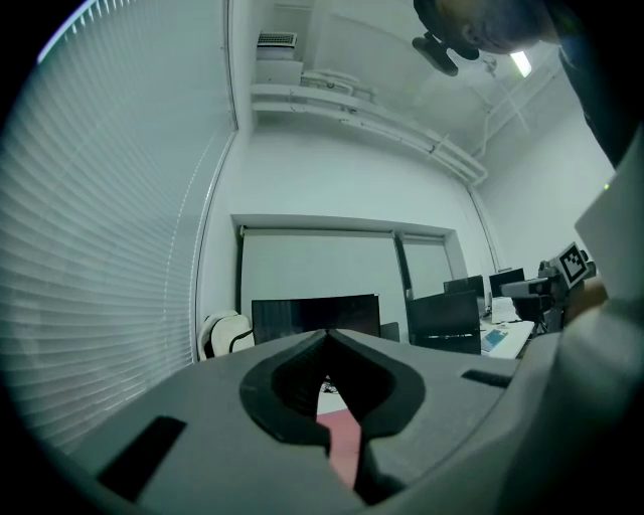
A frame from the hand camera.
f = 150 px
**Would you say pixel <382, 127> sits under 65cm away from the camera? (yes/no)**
no

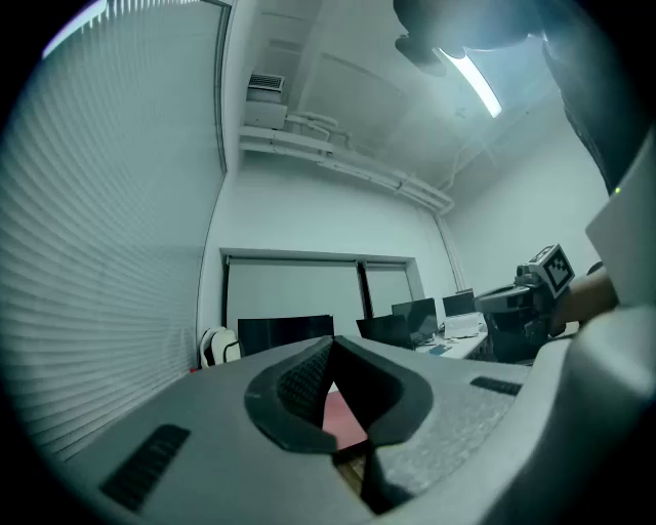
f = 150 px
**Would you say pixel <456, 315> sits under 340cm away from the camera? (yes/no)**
yes

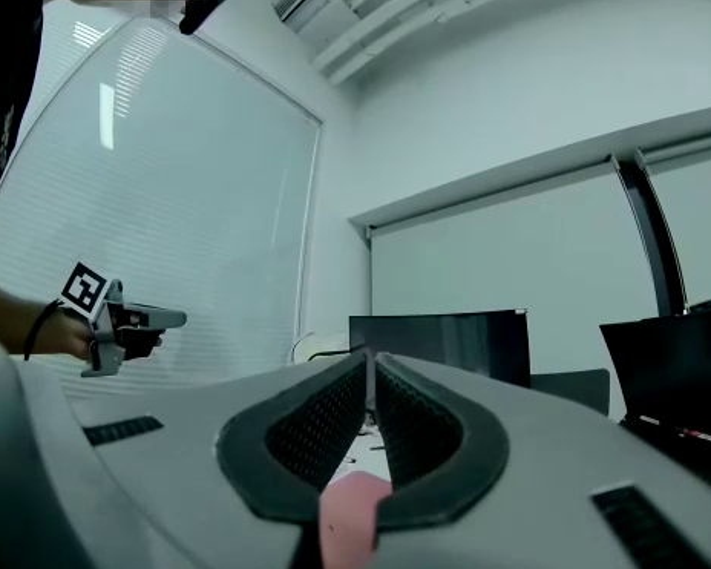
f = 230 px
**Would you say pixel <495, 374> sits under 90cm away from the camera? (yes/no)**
yes

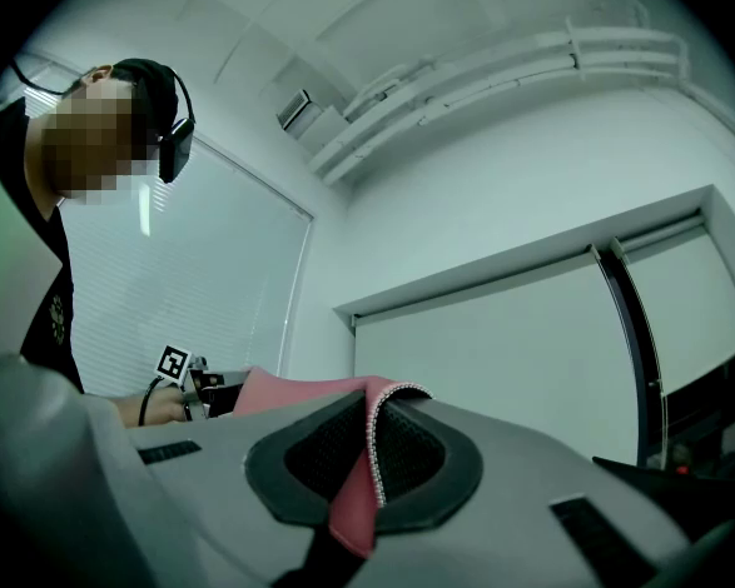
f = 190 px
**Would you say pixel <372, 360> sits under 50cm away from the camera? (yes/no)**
no

